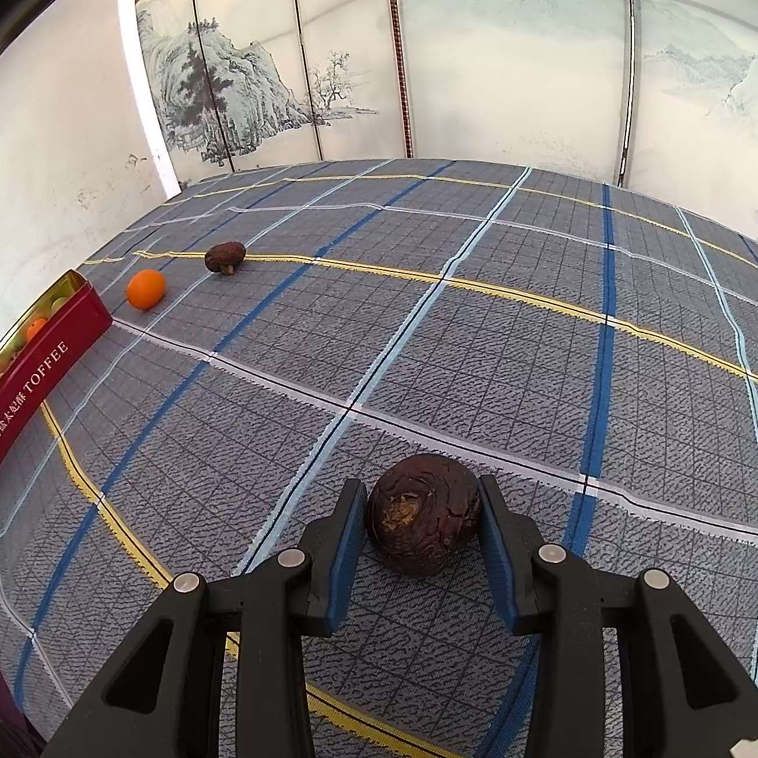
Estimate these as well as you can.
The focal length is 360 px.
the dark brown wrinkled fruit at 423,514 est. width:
0.04 meters
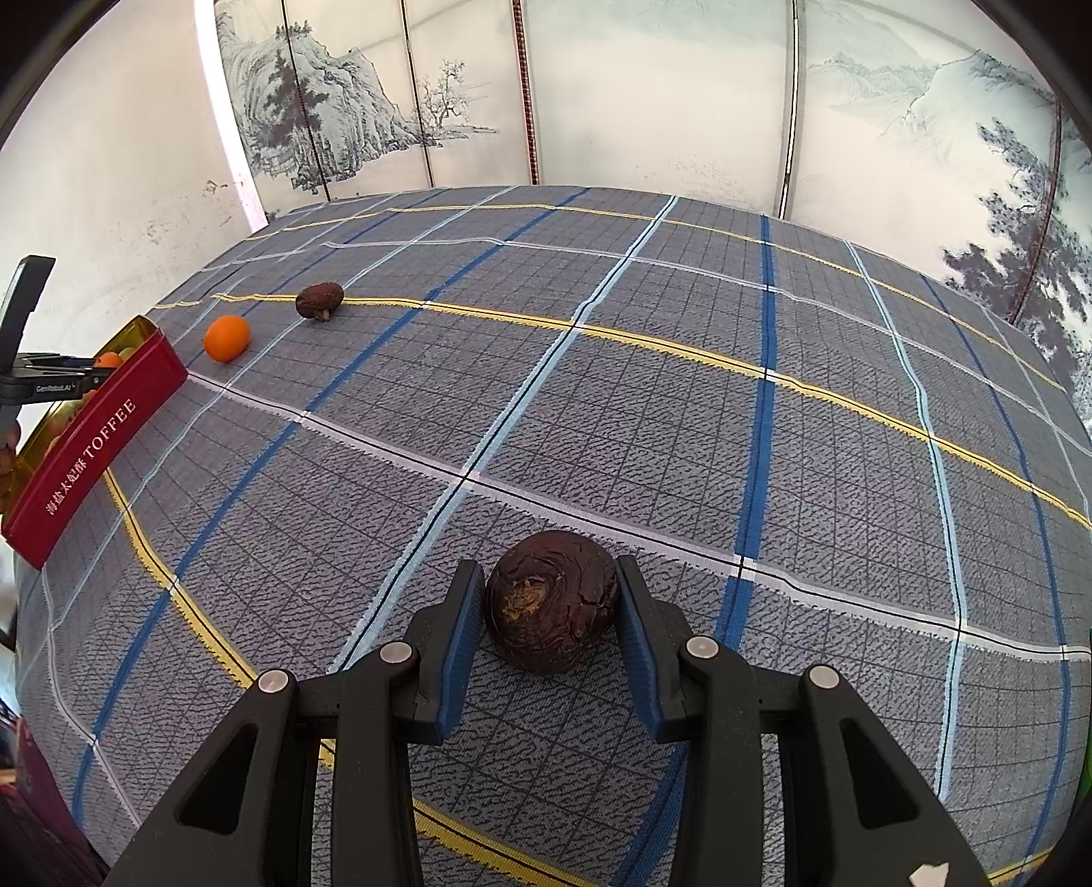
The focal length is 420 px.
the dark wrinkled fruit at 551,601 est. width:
0.04 meters
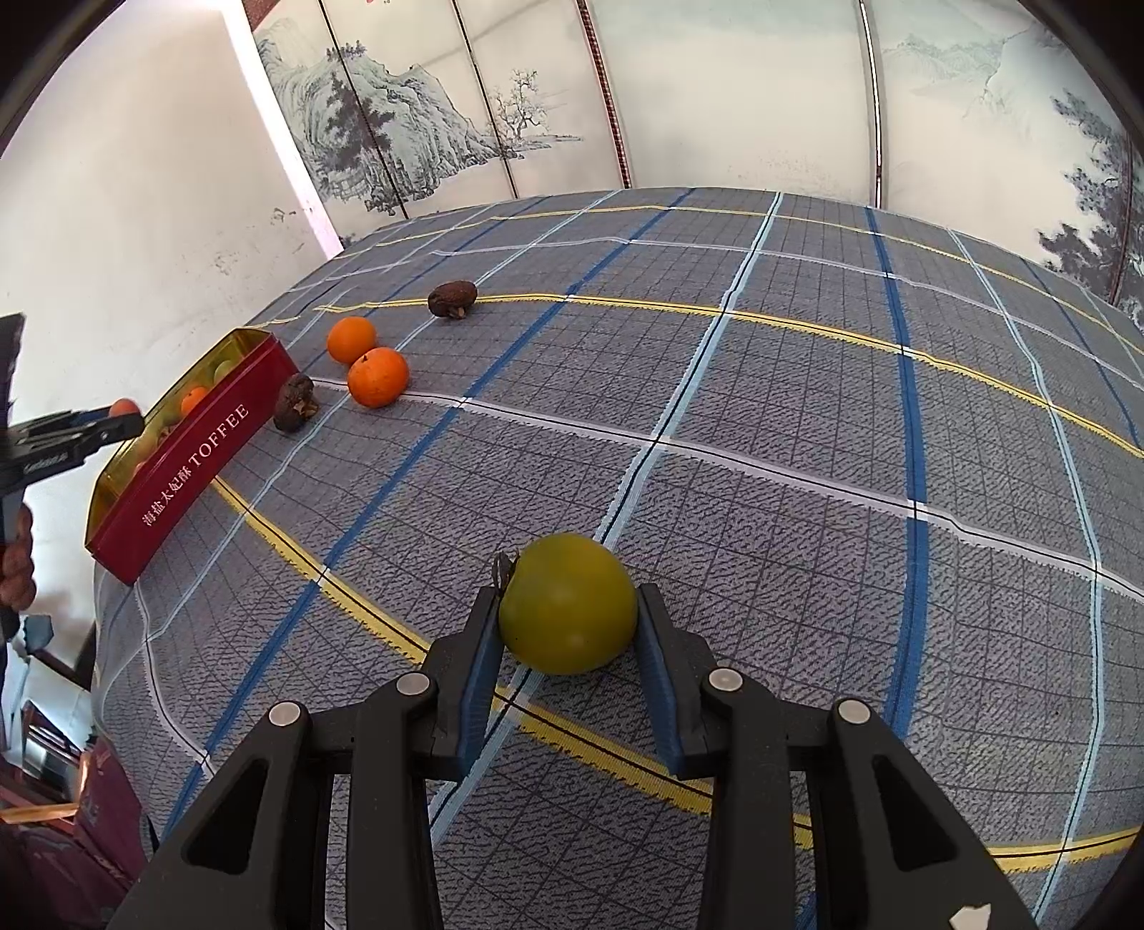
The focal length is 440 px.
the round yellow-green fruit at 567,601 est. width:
0.03 meters
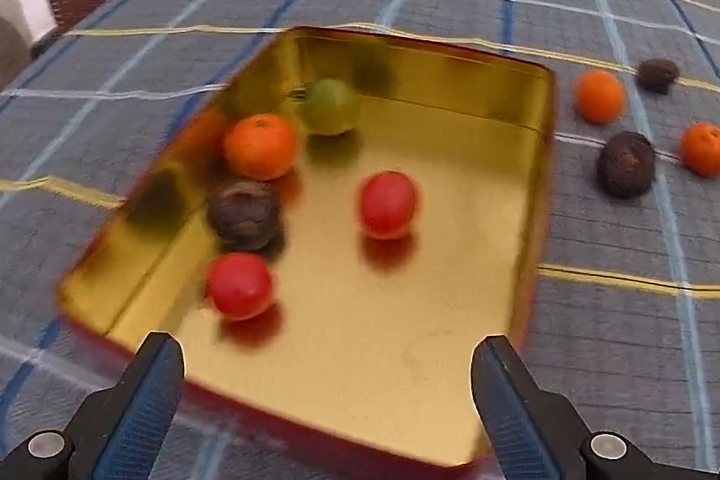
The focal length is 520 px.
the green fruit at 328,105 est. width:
0.04 meters
